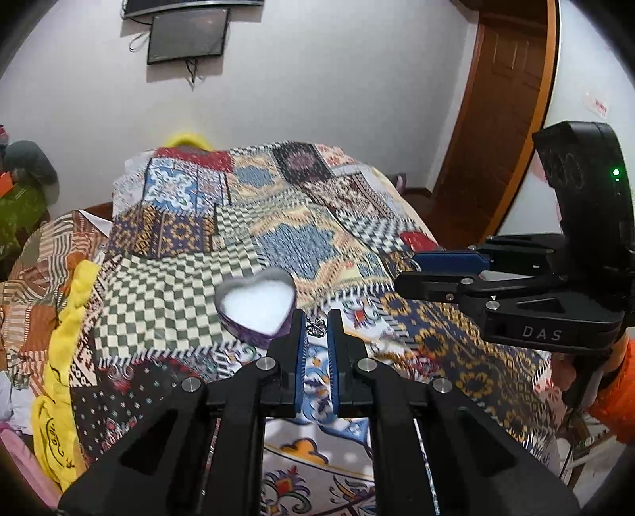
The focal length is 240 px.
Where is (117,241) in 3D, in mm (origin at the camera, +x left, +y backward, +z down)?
(396, -361, -29)

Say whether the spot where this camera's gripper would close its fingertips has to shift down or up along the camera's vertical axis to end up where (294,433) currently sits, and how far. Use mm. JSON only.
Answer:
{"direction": "down", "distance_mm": 111}

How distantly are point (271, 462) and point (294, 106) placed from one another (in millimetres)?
1513

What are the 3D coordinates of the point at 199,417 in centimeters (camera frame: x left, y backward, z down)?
(3.5, -5.4, 4.8)

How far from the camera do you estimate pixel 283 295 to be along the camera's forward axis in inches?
11.32

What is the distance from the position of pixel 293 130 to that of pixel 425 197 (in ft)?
4.692

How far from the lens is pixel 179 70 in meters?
0.811

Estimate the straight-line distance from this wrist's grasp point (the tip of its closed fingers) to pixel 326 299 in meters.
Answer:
0.162

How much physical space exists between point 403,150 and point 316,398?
6.594ft

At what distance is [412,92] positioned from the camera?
56.29 inches

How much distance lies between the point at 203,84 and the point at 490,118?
6.602 ft

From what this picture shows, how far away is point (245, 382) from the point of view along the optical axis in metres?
0.069

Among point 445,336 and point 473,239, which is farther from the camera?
point 473,239

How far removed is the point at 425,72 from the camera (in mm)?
1333

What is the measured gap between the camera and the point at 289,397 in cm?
6.8

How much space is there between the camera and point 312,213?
0.454 m

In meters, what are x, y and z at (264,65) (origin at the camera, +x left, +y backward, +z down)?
(0.287, -0.993, -1.025)

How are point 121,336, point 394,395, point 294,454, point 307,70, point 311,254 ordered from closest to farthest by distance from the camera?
point 394,395 → point 294,454 → point 121,336 → point 311,254 → point 307,70

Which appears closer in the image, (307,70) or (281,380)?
(281,380)

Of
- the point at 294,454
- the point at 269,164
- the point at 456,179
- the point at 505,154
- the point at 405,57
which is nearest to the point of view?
the point at 294,454

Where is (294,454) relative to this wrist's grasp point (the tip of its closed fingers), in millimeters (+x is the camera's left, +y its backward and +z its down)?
(19, -13, 120)

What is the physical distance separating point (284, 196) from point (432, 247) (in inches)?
13.60

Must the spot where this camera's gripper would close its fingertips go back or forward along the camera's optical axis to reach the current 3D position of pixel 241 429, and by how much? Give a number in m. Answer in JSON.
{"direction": "back", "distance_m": 0.080}

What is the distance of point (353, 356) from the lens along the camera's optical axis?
0.086m

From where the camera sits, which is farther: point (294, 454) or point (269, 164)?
point (269, 164)

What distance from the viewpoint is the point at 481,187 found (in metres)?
1.595

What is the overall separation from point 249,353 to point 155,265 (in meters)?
0.219
